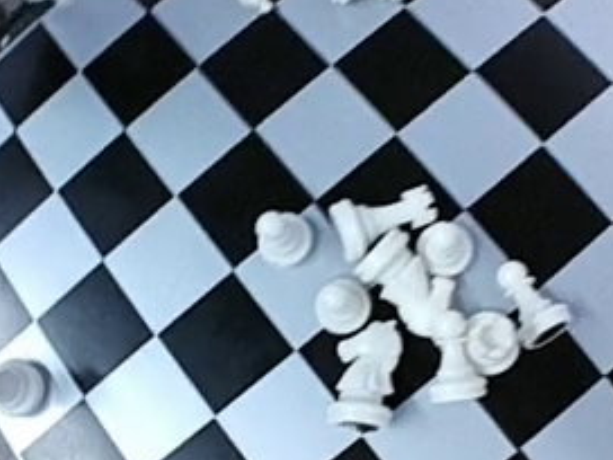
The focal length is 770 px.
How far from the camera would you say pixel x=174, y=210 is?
roughly 240 millimetres

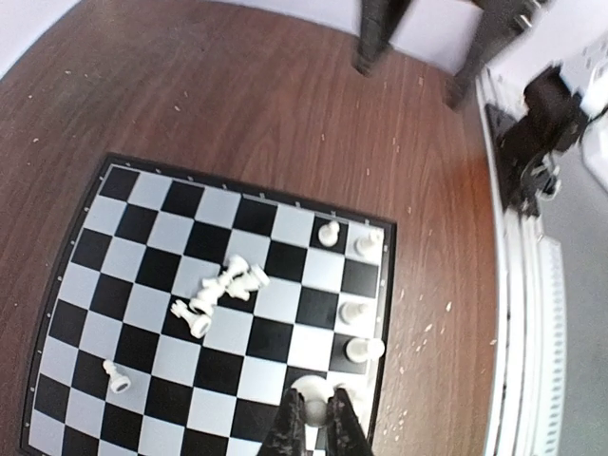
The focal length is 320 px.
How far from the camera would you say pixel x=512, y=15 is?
roughly 91 millimetres

